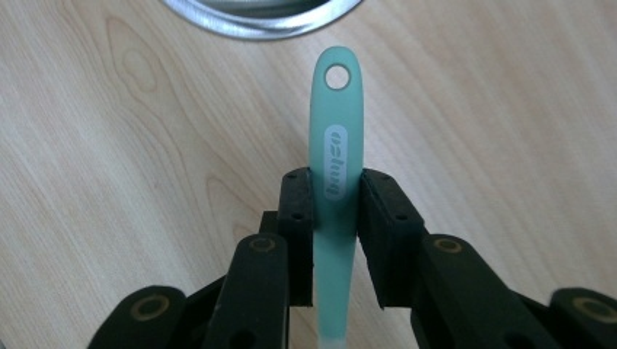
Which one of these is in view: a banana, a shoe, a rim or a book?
Rim
Which is further off, the green spatula located at (x=335, y=159) or the spot at (x=54, y=298)? Format: JSON
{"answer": "spot at (x=54, y=298)"}
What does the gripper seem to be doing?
Holding a green-handled utensil
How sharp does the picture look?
Slightly soft and grainy
